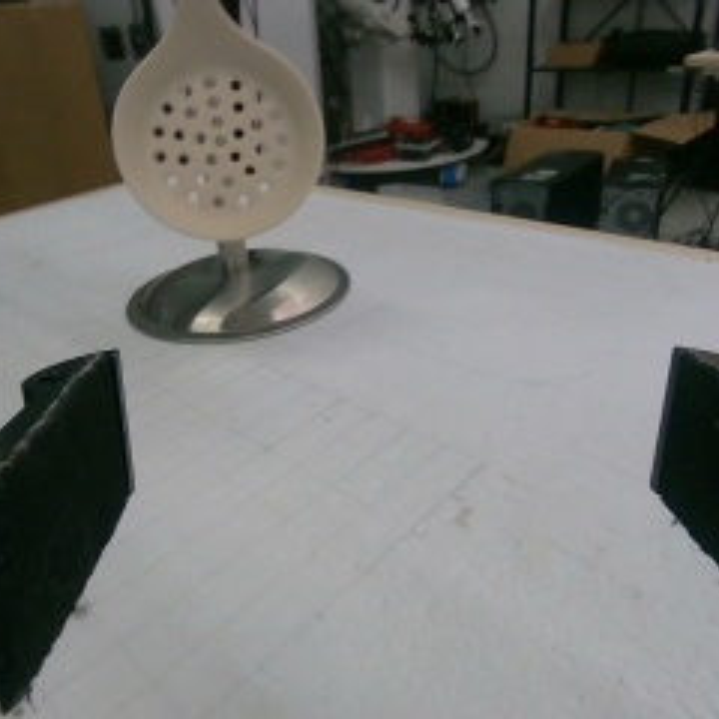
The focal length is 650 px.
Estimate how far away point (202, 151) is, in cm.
38.2
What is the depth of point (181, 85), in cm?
36.7
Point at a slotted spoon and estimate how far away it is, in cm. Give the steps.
Location: (214, 118)
Edge pixels: (124, 177), (321, 160)
Apparent size = sqrt((321 - 124)**2 + (177 - 160)**2) = 198 px
Real size ~ 11.6 cm
Depth = focal length * real size / apparent size = 650 * 11.6 / 198 = 38.1 cm
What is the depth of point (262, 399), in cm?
31.6
